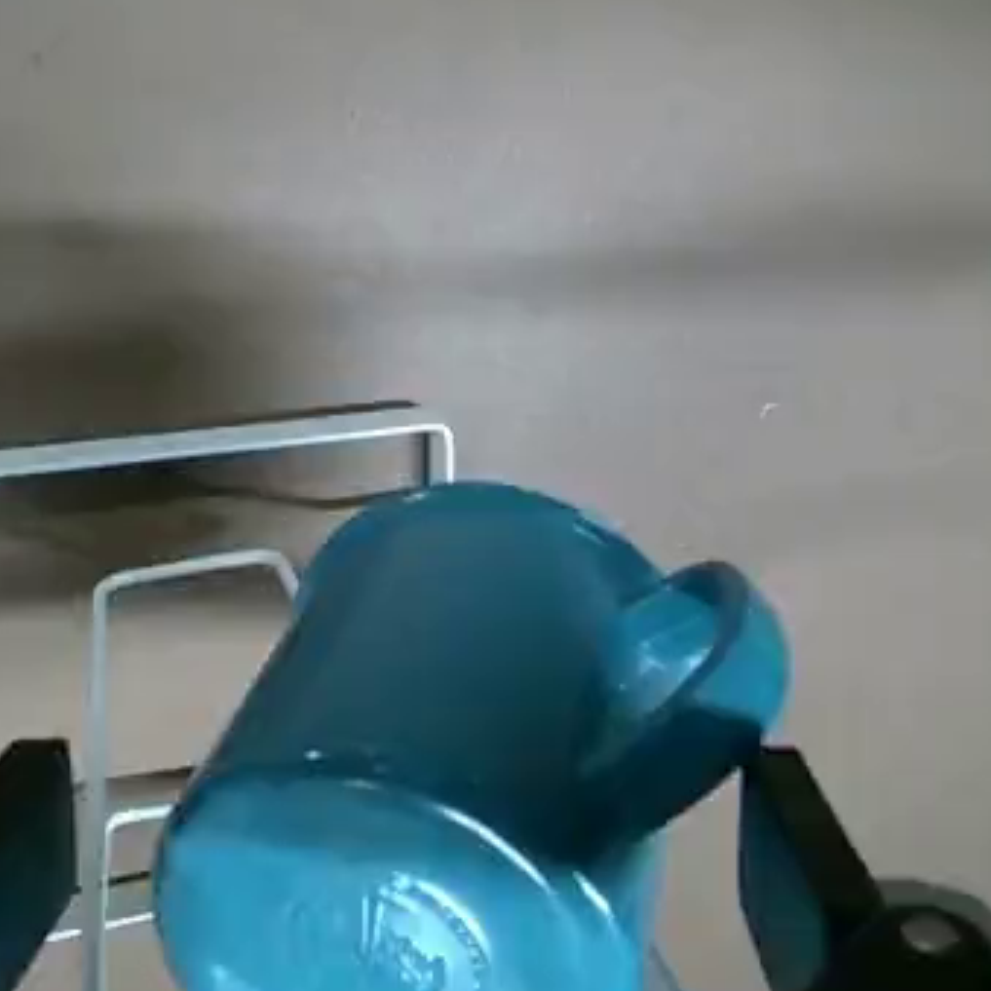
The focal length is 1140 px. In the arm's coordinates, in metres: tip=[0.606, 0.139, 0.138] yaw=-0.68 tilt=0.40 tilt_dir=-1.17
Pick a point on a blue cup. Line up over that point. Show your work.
Blue cup: at (404, 860)
Going straight down, the gripper lands at: (412, 763)
Error right in the picture ≈ -0.008 m
Error up in the picture ≈ 0.002 m
Picture right, in the arm's axes = (cos(yaw), sin(yaw)) = (cos(-0.68), sin(-0.68)) = (0.778, -0.629)
Picture up, in the arm's axes = (-sin(yaw), cos(yaw)) = (0.629, 0.778)
Move = error right · picture right + error up · picture up = -0.008 · (0.778, -0.629) + 0.002 · (0.629, 0.778) = (-0.005, 0.007) m
Goal = tip + move = (0.606, 0.139) + (-0.005, 0.007) = (0.601, 0.146) m
Distance to move = √((-0.005)² + 0.007²) = 0.009 m
Lined up to begin with (within 0.02 m)? 0.009 < 0.02, so yes
